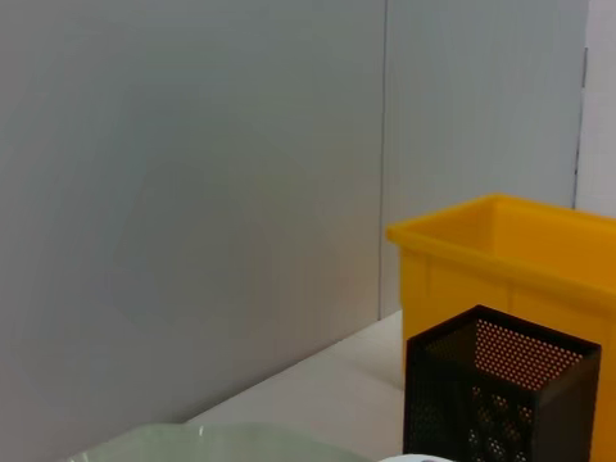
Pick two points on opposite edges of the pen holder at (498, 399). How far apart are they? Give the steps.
Physical size ≈ 9.6 cm
Opposite edges: (406, 381), (597, 389)
Size in pixels = sqrt((597 - 406)^2 + (389 - 381)^2) = 191 px
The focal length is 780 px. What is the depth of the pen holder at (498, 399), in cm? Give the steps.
Distance from the camera = focal length * physical size / size in pixels = 780 * 9.6 / 191 = 39.2 cm
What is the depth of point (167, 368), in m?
0.529
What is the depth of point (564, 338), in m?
0.417
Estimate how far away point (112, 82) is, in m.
0.461
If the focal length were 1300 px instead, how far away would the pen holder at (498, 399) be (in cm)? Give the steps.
Distance from the camera = focal length * physical size / size in pixels = 1300 * 9.6 / 191 = 65.3 cm
